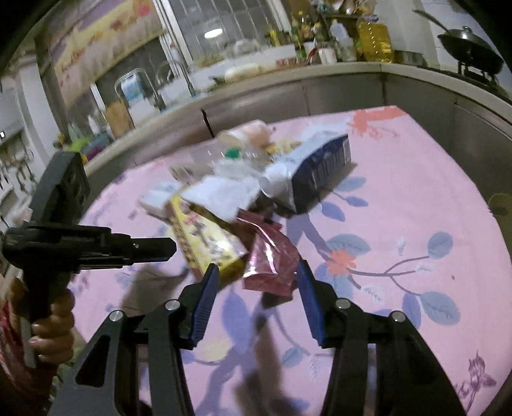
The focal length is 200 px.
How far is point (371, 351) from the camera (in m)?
0.103
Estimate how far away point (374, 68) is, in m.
0.501
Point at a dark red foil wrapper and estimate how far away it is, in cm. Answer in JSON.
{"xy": [271, 266], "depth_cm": 14.7}
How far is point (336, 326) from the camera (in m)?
0.066
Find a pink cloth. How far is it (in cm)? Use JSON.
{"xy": [406, 234], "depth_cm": 15.0}
